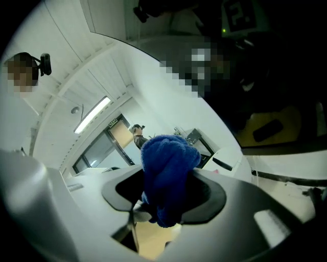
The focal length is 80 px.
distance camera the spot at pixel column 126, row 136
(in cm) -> 246.0 cm
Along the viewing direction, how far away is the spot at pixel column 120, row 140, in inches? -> 95.5 in
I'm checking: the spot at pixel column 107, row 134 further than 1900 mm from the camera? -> yes
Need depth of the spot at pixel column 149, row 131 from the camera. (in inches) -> 91.6 in
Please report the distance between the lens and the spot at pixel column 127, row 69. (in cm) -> 155.3 cm
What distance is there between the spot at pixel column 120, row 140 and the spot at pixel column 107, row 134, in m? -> 0.527 m
